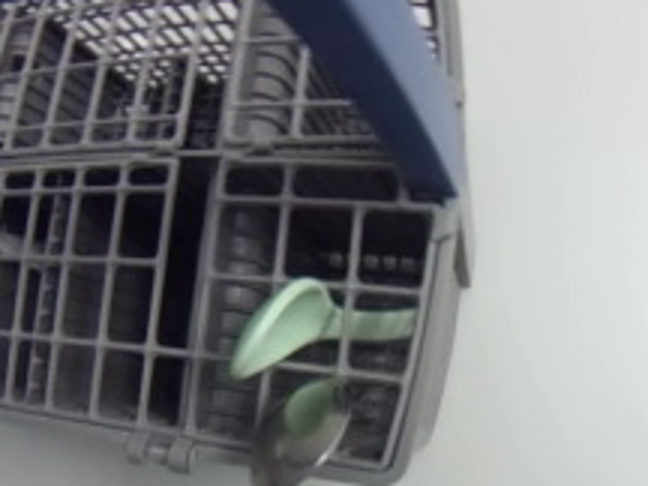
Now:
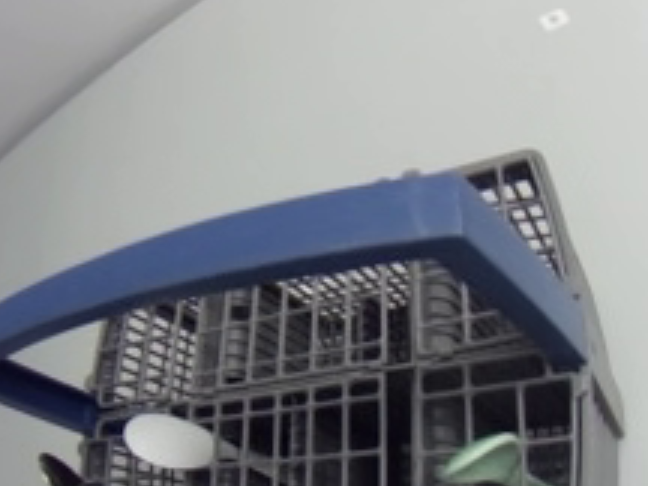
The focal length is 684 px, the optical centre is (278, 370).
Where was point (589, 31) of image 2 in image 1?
out of view
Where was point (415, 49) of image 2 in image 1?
out of view
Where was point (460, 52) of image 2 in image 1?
out of view
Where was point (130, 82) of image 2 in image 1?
out of view
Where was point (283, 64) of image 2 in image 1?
out of view
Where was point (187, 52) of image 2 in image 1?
out of view
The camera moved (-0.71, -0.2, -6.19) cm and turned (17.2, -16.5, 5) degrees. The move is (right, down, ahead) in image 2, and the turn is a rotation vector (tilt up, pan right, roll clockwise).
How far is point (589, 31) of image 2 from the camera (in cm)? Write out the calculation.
Match in image 1: out of view, so can't triangulate
Depth ≈ 35.4 cm
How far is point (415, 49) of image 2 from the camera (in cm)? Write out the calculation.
Match in image 1: out of view, so can't triangulate
Depth ≈ 43.0 cm
